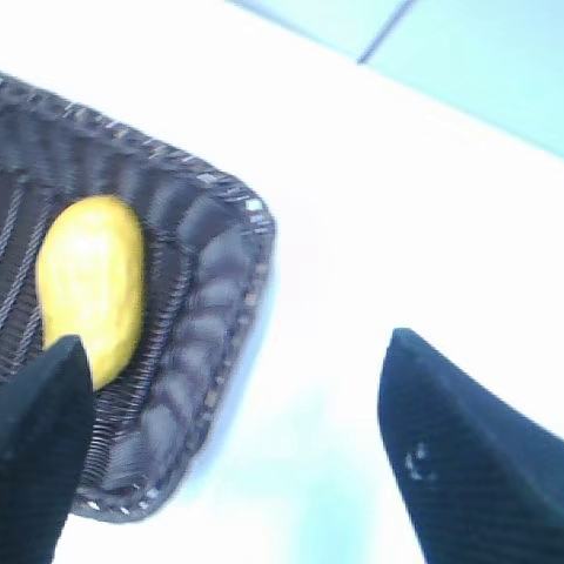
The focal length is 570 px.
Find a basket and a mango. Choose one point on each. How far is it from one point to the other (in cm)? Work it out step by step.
Basket: pixel (209, 306), depth ≈ 36.5 cm
Mango: pixel (92, 288), depth ≈ 35.8 cm
Difference in the image plane ≈ 7.3 cm
Depth difference = 36.5 - 35.8 = 0.7 cm
Distance = sqrt(difference in the image plane^2 + depth difference^2) = sqrt(7.3^2 + 0.7^2) = 7.3 cm
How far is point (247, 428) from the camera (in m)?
0.415
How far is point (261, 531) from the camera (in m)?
0.405
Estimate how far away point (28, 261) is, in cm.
41.0
